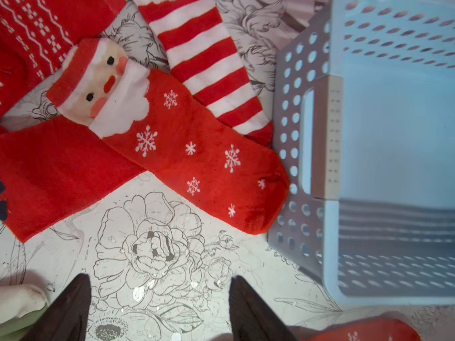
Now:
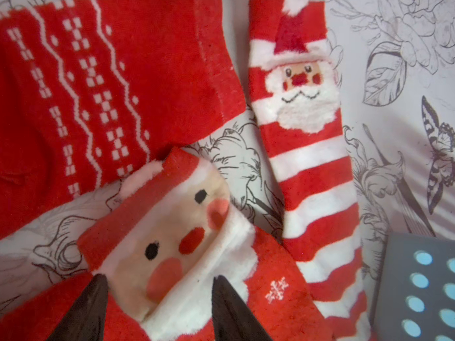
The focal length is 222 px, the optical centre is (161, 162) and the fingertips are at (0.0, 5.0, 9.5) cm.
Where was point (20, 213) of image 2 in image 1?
[17, 89]
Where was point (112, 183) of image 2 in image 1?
[61, 69]
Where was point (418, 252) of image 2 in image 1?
[287, 54]
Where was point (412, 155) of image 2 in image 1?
out of view
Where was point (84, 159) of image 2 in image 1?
[40, 57]
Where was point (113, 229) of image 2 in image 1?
[63, 88]
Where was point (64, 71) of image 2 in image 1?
[16, 15]
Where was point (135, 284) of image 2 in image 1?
[84, 114]
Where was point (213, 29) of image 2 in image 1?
out of view
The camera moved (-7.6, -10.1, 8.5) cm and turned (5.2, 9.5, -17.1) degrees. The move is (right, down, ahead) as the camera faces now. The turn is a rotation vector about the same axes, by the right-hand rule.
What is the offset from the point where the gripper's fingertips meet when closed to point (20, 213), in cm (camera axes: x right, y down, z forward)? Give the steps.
Same point in image 1: (17, 89)
Lens distortion: small, but non-square pixels can throw off triangulation
Depth ≈ 9.2 cm
Right of the camera = (x - centre x) × depth / focal length = (20 - 161) × 9.2 / 222 = -5.8 cm
Down from the camera = (y - centre y) × depth / focal length = (213 - 162) × 9.2 / 222 = 2.1 cm
From the fingertips = (right, down, depth) - fingertips = (-5.8, 2.1, 9.2) - (0.0, 5.0, 9.5) = (-5.8, -2.9, -0.3) cm
Between the fingers? no
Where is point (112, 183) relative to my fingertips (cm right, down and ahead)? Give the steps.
Same point in image 1: (61, 69)
Lens distortion: small, but non-square pixels can throw off triangulation
Depth ≈ 11.4 cm
Right of the camera = (x - centre x) × depth / focal length = (112 - 161) × 11.4 / 222 = -2.5 cm
Down from the camera = (y - centre y) × depth / focal length = (183 - 162) × 11.4 / 222 = 1.1 cm
From the fingertips = (right, down, depth) - fingertips = (-2.5, 1.1, 11.4) - (0.0, 5.0, 9.5) = (-2.5, -3.9, 1.9) cm
Between the fingers? no
